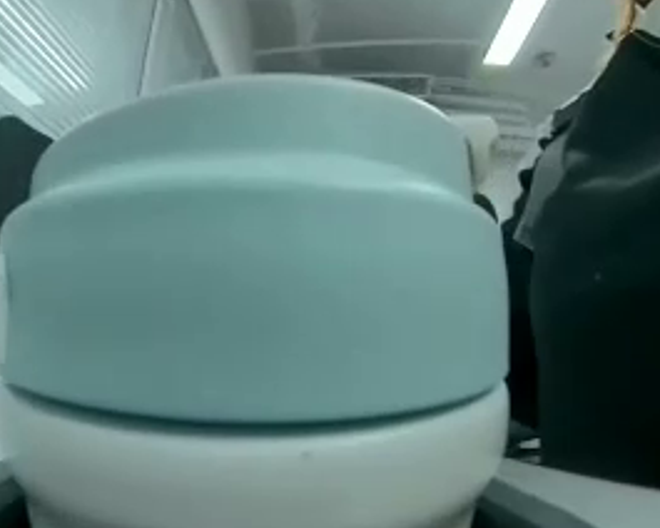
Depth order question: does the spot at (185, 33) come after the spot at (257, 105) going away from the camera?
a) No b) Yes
b)
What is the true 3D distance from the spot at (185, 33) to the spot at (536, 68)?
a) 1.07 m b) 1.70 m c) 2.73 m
c)
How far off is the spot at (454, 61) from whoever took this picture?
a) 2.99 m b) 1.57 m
a)
